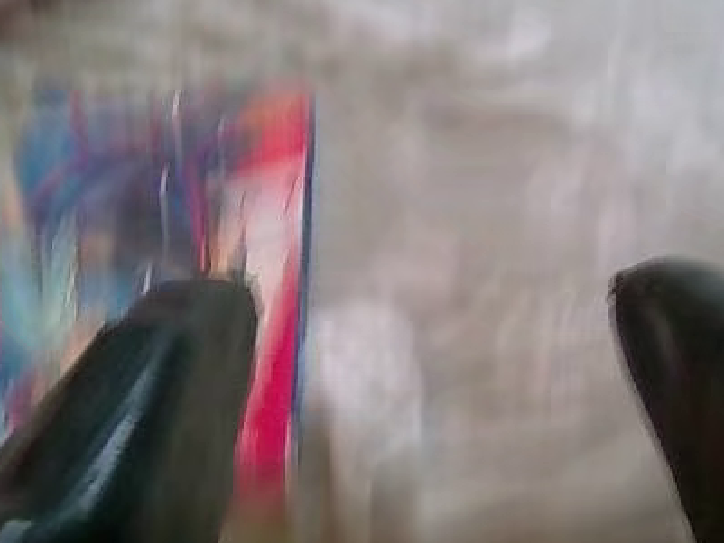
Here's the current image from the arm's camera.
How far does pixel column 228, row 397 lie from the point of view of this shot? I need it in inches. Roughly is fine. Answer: 4 inches
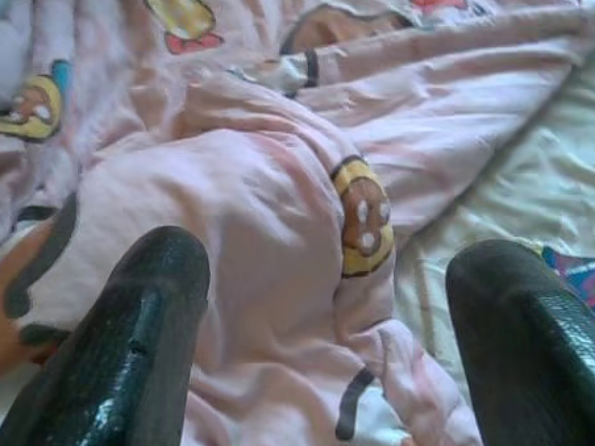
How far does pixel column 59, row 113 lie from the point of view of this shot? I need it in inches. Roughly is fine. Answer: 16 inches
